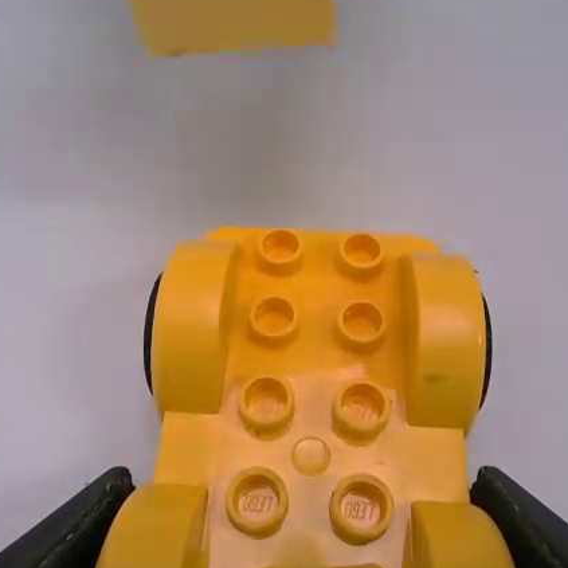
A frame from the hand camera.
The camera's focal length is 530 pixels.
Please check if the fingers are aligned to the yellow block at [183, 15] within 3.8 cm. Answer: No
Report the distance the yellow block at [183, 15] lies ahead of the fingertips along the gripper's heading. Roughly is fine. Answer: 3 cm
